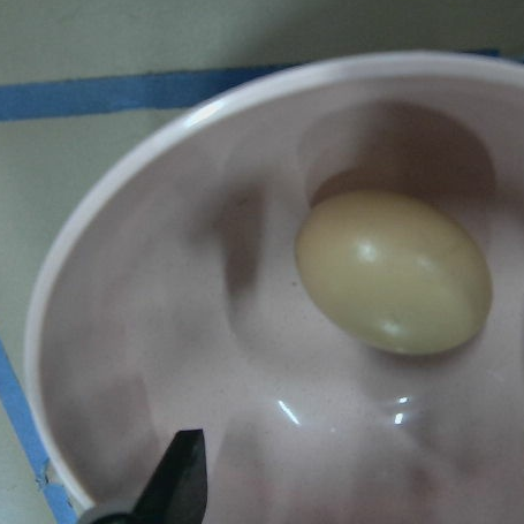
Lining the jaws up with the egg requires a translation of 0 centimeters to the right and 6 centimeters up.
